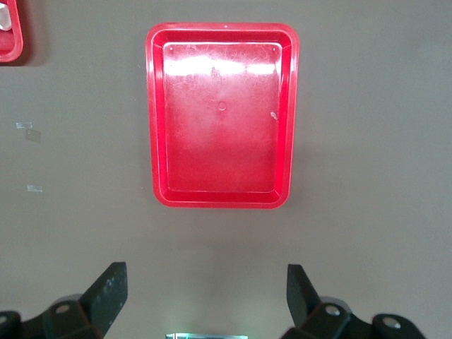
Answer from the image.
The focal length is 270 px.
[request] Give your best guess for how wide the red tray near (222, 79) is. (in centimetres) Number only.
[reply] 26.5
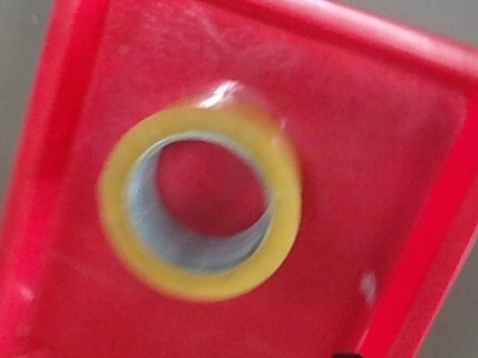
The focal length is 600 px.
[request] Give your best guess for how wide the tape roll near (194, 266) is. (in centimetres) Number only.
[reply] 11.3
